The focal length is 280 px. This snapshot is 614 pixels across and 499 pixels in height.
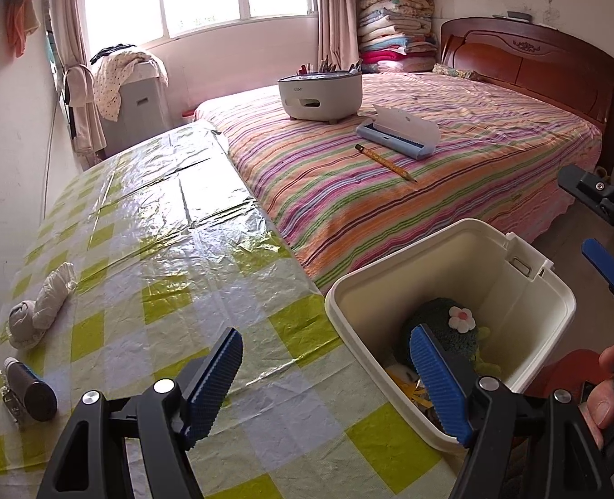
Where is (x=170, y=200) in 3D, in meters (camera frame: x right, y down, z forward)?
(-0.228, -0.082, 0.420)

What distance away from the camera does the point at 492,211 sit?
466 millimetres

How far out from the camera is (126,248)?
0.336 metres

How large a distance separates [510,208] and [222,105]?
113.7cm

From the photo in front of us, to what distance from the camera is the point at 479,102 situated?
0.850m

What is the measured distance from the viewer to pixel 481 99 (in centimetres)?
92.2

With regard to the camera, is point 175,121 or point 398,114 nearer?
point 398,114

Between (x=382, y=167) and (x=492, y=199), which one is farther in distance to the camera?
(x=492, y=199)

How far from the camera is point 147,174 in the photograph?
0.549 meters

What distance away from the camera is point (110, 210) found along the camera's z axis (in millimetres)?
446

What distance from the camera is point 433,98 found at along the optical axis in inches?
33.93

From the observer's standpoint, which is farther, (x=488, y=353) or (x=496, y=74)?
(x=496, y=74)

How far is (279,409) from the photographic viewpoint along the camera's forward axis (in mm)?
165

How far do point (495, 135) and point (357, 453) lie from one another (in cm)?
69.5

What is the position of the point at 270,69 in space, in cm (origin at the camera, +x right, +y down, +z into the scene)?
(-38.8, -177.2, 231.2)

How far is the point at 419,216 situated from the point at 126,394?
0.394m

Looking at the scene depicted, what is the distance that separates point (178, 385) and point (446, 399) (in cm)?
8.7

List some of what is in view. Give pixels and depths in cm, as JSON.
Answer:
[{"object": "white flower", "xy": [462, 319], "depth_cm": 25.3}, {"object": "white bin", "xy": [549, 293], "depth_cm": 20.5}, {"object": "pencil", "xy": [386, 162], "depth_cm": 40.0}, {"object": "blue case", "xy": [397, 132], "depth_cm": 46.4}, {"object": "striped bed", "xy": [417, 175], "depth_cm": 38.1}, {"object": "white pot", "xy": [320, 94], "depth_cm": 56.5}]
